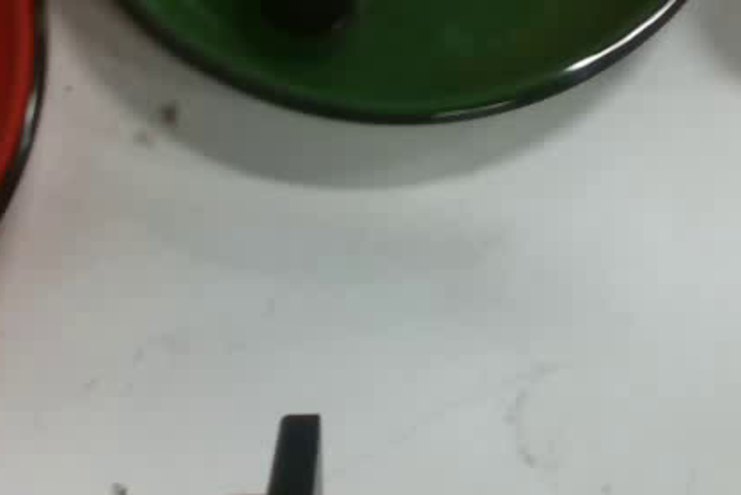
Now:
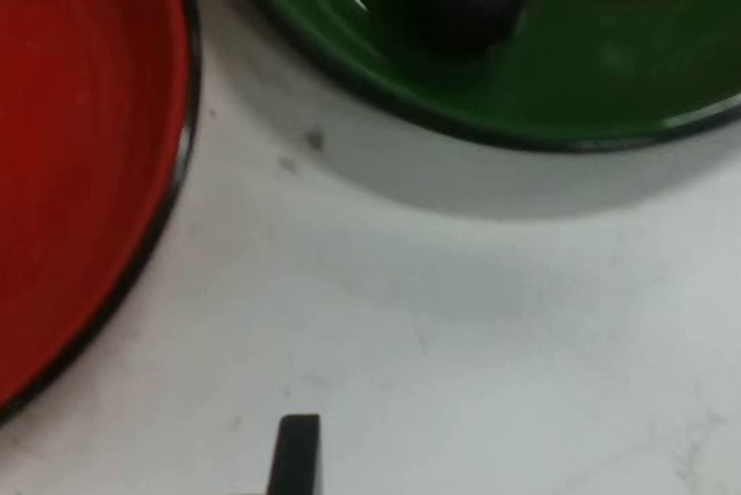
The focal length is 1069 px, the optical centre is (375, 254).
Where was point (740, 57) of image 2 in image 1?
[568, 33]
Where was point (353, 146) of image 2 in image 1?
[207, 119]
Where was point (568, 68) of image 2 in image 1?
[410, 44]
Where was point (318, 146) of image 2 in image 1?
[172, 120]
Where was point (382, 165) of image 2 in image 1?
[234, 138]
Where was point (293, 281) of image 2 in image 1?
[148, 249]
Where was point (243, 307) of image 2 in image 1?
[99, 275]
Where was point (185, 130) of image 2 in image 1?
[31, 103]
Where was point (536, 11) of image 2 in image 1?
out of view
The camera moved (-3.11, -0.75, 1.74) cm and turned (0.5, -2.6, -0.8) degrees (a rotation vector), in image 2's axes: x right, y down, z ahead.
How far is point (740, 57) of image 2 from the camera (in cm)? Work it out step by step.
In image 1: (568, 33)
Lens distortion: small
Without the rotation = (568, 33) rotated by (-0.5, 2.6, 0.8) degrees = (621, 44)
Disparity in x = 621 - 740 = -119 px
Pixels from centre = 621 - 375 = 246 px
Depth = (focal length × move right - pixels from centre × move ahead) / disparity = (1069 × (-3.11) - 246 × 1.74) / (-119) = (-3324.59 - 428.04) / (-119) = -3752.63 / (-119) = 31.5 cm
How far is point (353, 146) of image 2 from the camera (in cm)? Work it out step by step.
In image 1: (207, 119)
Lens distortion: small
Without the rotation = (207, 119) rotated by (-0.5, 2.6, 0.8) degrees = (258, 127)
Disparity in x = 258 - 353 = -95 px
Pixels from centre = 258 - 375 = -117 px
Depth = (focal length × move right - pixels from centre × move ahead) / disparity = (1069 × (-3.11) - (-117) × 1.74) / (-95) = (-3324.59 - (-203.58)) / (-95) = -3121.01 / (-95) = 32.9 cm
